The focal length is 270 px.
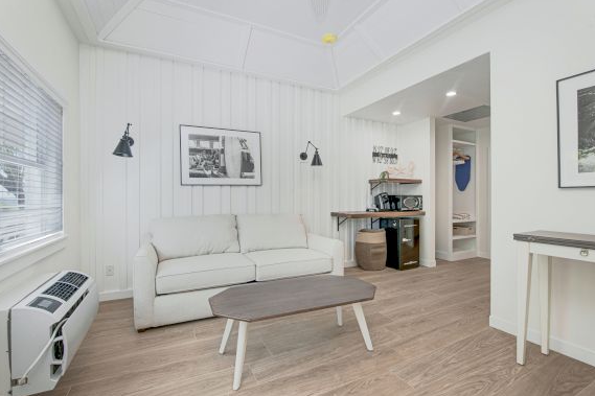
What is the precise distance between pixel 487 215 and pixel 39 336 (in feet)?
19.4

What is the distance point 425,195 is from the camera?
4.25 meters

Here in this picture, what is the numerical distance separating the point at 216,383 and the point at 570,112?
2794 millimetres

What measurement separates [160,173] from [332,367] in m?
2.55

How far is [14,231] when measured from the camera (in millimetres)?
1594

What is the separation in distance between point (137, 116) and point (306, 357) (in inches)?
113

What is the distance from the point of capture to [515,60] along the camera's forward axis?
210cm

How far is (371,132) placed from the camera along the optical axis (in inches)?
173

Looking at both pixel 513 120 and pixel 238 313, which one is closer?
pixel 238 313

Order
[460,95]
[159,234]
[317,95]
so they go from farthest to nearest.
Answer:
[317,95]
[460,95]
[159,234]

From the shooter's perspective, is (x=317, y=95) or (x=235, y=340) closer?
(x=235, y=340)

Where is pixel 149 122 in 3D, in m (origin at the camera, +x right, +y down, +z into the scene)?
(-1.63, -0.83, 2.96)

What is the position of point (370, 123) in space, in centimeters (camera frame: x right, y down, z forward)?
(117, -119, 439)

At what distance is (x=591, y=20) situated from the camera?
1746 millimetres

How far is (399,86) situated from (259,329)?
2.91 metres

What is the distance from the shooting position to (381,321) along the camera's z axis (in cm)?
233

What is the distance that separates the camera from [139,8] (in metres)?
2.55

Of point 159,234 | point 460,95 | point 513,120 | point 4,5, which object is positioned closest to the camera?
point 4,5

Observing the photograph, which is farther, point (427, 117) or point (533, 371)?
point (427, 117)

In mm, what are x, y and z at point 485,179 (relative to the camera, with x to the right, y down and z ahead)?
(3365, -338, 4933)

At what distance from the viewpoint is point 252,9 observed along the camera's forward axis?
8.87 feet

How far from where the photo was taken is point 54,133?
86.7 inches

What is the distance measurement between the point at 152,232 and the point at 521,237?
3093mm
